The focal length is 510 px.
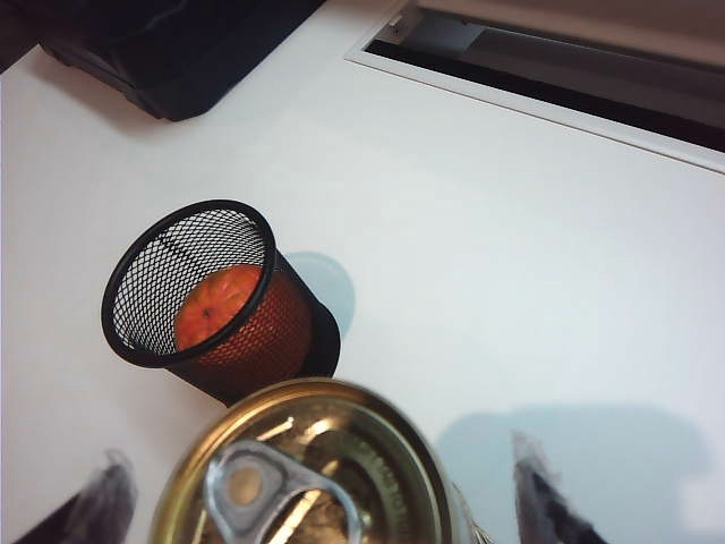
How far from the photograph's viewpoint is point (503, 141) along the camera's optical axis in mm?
361

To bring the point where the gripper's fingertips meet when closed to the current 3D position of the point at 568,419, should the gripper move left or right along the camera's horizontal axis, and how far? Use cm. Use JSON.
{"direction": "right", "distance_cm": 10.6}

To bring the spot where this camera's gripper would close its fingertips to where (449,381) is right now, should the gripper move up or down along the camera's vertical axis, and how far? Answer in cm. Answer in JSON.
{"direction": "down", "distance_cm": 2.3}

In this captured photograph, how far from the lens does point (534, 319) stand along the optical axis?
285 millimetres

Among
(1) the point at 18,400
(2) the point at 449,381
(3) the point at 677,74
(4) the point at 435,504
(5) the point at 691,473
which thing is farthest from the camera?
(1) the point at 18,400

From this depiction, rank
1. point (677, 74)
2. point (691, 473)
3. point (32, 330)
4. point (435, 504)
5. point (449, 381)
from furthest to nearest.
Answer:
1. point (32, 330)
2. point (677, 74)
3. point (449, 381)
4. point (691, 473)
5. point (435, 504)

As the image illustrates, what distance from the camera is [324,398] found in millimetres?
98

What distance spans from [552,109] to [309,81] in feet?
0.731

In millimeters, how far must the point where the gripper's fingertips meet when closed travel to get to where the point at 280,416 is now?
13

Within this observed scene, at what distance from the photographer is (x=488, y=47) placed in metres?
0.421

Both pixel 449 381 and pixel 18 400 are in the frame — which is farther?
pixel 18 400

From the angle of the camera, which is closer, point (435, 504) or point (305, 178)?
point (435, 504)

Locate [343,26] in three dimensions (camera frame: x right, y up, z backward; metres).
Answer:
(-0.025, 0.237, -0.504)

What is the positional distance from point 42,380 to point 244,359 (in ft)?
0.755

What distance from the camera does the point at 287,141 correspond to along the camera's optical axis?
1.440 feet

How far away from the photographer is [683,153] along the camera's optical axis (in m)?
0.310

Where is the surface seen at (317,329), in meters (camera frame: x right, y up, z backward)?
(-0.030, -0.034, -0.297)

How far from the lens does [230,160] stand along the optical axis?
1.473 feet

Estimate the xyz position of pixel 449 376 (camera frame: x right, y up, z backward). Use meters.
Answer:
(0.044, -0.058, -0.283)

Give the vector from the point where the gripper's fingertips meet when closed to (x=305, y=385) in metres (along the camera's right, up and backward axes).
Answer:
(-0.004, 0.015, -0.005)

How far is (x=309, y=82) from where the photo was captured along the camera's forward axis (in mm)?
474

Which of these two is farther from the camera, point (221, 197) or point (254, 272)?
point (221, 197)

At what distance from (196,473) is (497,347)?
0.212 metres

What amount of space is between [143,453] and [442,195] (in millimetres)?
253

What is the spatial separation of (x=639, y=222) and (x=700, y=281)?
0.154ft

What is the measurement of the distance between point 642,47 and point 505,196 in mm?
156

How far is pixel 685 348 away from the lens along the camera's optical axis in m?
0.252
